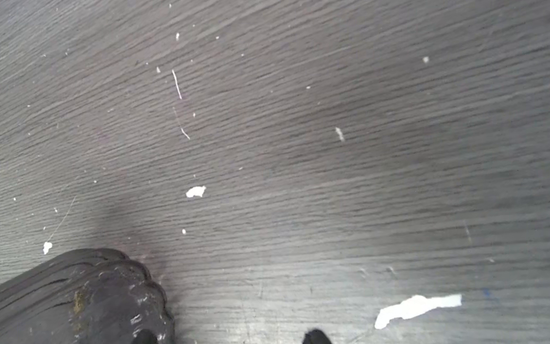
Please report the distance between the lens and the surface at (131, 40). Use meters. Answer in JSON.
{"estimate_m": 0.203}
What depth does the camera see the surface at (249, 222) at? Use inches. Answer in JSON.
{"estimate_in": 7.1}
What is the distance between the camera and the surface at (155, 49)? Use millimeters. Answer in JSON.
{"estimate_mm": 196}
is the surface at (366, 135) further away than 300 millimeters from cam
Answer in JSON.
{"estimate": false}
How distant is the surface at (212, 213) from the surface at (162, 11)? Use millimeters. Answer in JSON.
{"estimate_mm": 110}
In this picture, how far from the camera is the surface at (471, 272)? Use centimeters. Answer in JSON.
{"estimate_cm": 14.3}
